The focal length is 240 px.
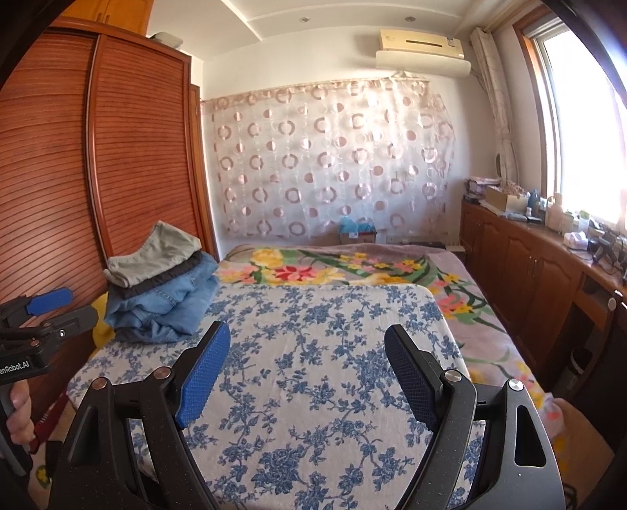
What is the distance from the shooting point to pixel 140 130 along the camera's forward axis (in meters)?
0.829

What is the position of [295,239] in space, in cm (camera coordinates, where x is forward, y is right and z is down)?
(231.4, -10.5, -19.7)

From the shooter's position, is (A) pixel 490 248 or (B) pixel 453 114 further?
(B) pixel 453 114

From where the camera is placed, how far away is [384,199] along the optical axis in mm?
2031

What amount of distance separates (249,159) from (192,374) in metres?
2.307

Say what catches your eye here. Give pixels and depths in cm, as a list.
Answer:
- bed (490, 341): 61.5 cm
- flowered blanket (314, 271): 129.9 cm

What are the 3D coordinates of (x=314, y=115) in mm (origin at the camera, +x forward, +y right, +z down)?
(1855, 72, -1269)

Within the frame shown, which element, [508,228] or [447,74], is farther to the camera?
[447,74]

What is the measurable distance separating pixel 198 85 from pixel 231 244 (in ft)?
5.901

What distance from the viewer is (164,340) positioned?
0.379 metres

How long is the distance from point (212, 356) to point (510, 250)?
1725mm

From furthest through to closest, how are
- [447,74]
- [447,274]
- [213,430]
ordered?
1. [447,74]
2. [447,274]
3. [213,430]

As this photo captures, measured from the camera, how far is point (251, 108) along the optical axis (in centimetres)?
190.6

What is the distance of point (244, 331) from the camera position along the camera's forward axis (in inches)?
16.81

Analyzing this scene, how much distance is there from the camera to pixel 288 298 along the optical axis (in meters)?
0.526

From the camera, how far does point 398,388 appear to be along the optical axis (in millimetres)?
275

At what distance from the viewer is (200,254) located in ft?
1.691

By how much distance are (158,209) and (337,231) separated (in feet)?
5.136
